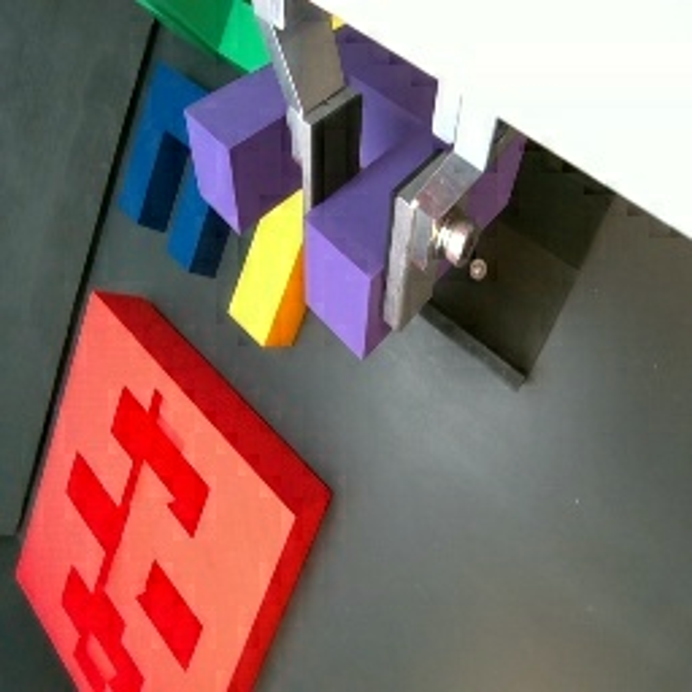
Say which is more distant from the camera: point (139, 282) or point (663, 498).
Point (139, 282).
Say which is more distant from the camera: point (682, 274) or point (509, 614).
Point (509, 614).
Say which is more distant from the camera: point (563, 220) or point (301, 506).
Point (301, 506).
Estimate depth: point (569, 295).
24.4 cm.
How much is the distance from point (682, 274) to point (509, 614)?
17.4 cm.
